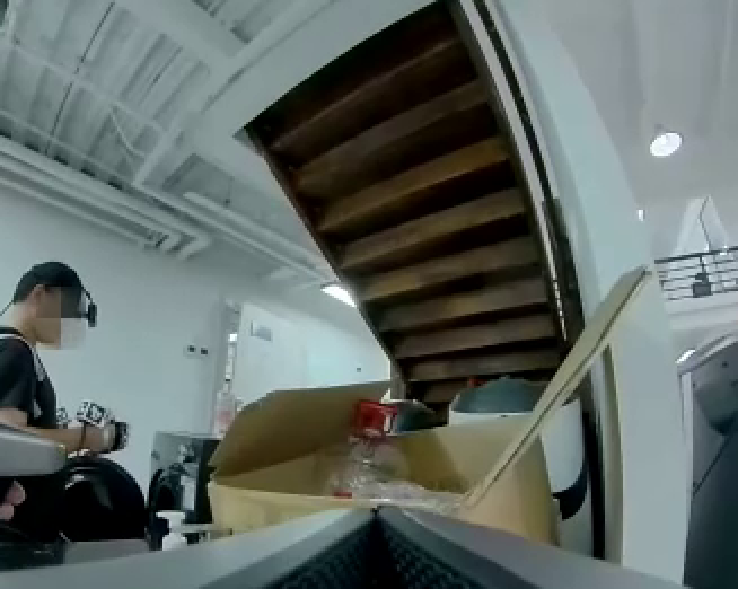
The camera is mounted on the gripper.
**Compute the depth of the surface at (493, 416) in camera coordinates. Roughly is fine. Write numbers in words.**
One hundred thirteen centimetres

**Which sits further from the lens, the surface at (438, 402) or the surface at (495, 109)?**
The surface at (438, 402)

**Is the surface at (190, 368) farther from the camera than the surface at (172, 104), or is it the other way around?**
The surface at (190, 368)

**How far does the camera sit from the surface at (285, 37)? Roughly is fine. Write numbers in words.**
One hundred twenty-six centimetres

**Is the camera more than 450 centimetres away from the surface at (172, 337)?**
No

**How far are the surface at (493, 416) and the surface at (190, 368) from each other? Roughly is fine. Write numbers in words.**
Two hundred thirty-nine centimetres

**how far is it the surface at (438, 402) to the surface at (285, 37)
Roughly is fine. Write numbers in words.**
Two hundred forty-nine centimetres

